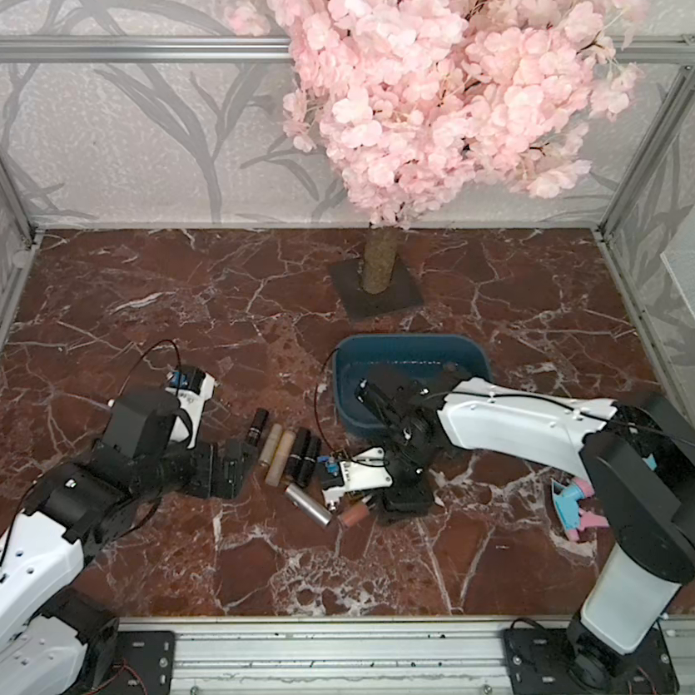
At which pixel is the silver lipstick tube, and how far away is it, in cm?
(310, 506), 86.4 cm
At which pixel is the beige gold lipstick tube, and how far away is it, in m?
(269, 447), 0.923 m
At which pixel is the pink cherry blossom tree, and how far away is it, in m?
(444, 51), 0.618 m
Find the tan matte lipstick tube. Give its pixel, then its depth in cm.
(277, 466), 90.6 cm
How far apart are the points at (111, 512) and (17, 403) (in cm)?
51.0
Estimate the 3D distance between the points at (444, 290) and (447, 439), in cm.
51.5
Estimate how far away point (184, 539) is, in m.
0.849
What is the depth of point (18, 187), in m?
1.182
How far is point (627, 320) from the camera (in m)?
1.094
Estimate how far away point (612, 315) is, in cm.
109.6
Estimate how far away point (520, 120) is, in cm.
66.8
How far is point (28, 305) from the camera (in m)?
1.114
